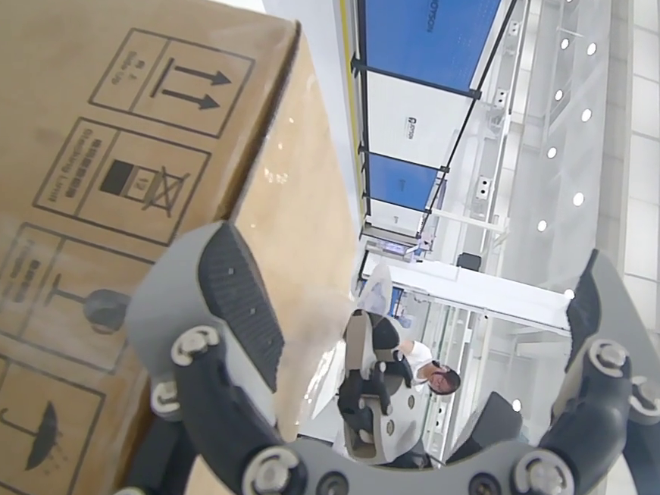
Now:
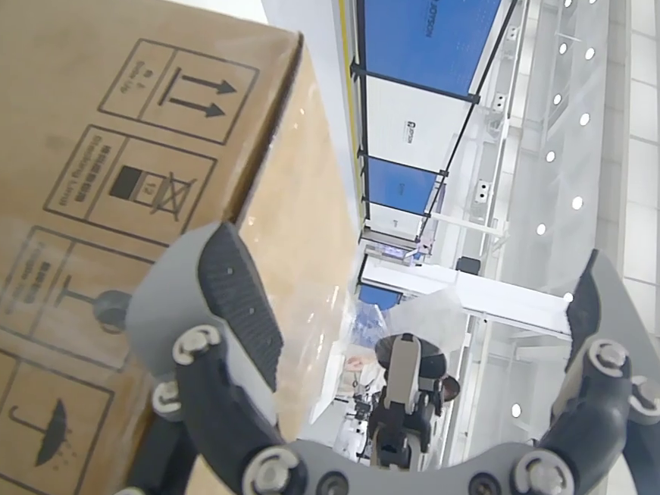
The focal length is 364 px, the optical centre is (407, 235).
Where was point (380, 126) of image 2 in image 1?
[381, 122]
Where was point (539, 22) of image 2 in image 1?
[540, 17]
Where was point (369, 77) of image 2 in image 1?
[370, 73]
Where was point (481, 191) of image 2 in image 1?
[482, 187]
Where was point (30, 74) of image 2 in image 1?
[19, 66]
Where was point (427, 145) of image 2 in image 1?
[428, 141]
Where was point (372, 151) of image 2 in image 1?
[373, 148]
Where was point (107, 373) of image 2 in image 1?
[99, 375]
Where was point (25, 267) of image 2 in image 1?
[14, 266]
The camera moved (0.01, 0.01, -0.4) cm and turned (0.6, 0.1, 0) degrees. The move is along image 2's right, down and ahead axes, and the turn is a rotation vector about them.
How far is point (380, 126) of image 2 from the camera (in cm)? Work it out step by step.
Match in image 1: (381, 122)
Lens distortion: small
Without the rotation = (381, 122) rotated by (-0.6, -0.1, 0) degrees = (380, 126)
Parallax in x = 380 − 380 = 0 px, too small to triangulate
Depth by eye ≈ 368.4 cm
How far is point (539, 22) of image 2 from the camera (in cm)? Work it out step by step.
Match in image 1: (540, 17)
Lens distortion: small
Without the rotation = (540, 17) rotated by (-0.6, -0.1, 0) degrees = (538, 22)
Parallax in x = 538 − 539 = -1 px, too small to triangulate
Depth by eye ≈ 695.7 cm
